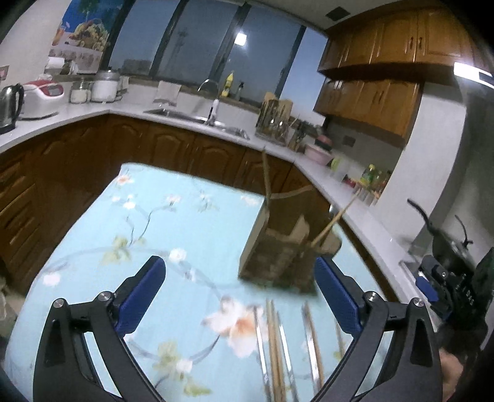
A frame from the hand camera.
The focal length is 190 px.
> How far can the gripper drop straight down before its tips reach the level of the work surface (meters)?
About 0.175 m
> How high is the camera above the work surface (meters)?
About 0.265 m
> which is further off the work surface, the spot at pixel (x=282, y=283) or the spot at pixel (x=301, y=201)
The spot at pixel (x=301, y=201)
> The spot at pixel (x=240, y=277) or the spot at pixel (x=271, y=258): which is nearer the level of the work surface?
The spot at pixel (x=240, y=277)
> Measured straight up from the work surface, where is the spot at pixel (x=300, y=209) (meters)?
About 0.139 m
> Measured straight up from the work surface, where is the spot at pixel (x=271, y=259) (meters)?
About 0.064 m
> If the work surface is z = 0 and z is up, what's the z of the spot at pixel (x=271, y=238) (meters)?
About 0.106 m
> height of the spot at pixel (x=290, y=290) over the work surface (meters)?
About 0.000 m
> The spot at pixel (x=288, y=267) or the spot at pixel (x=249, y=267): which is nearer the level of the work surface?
The spot at pixel (x=249, y=267)
